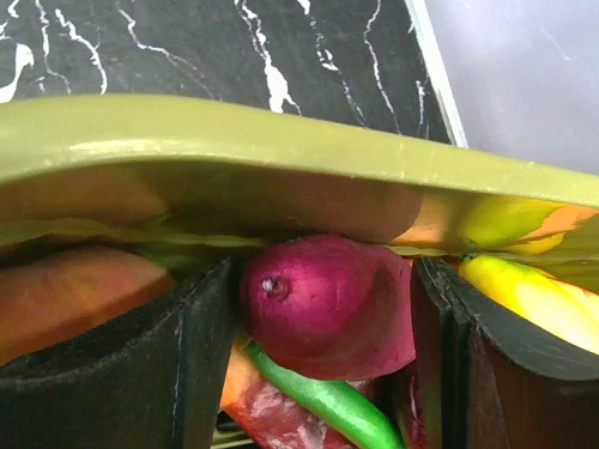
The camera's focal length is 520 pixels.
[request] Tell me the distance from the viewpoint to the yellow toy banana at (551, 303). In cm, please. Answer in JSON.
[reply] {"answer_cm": 20.8}
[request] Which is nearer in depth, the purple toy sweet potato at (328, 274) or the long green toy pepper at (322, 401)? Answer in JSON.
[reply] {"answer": "purple toy sweet potato"}
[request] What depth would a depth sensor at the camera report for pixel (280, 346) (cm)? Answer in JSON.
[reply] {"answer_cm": 13.8}
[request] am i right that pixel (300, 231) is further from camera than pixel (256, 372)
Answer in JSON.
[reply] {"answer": false}
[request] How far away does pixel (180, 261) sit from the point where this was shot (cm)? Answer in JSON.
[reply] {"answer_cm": 17.2}
